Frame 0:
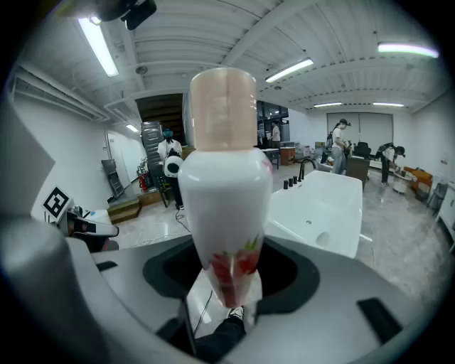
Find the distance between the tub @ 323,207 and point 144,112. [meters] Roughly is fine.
Around 4.6 meters.

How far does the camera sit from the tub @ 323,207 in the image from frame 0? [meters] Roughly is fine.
Roughly 1.2 meters.

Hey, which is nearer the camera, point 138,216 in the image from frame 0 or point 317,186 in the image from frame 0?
Point 317,186 in the image from frame 0, I think.

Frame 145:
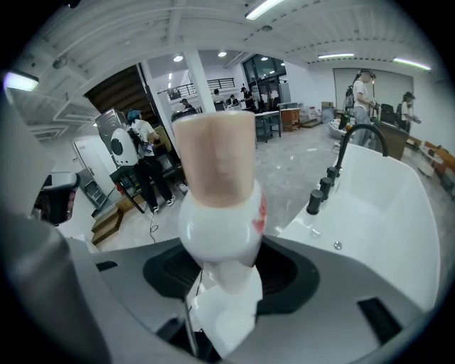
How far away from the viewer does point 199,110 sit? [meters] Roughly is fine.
Depth: 2.4 meters.

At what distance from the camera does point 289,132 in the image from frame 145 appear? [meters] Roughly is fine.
3.1 meters from the camera.

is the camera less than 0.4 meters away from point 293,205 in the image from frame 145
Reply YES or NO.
NO

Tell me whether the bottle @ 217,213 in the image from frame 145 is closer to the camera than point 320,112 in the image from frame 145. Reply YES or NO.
YES

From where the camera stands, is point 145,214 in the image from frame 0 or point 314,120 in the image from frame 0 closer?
point 145,214 in the image from frame 0

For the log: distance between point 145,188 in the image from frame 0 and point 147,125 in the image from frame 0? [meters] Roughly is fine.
I'd say 1.7 meters.

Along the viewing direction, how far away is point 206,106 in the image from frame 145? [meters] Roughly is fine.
1.9 meters, roughly.

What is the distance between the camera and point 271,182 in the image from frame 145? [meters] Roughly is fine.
Depth: 1.4 meters.

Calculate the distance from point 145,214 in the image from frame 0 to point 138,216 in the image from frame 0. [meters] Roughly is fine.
Just about 0.2 meters.

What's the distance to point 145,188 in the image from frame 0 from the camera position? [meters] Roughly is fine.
I'd say 2.5 meters.

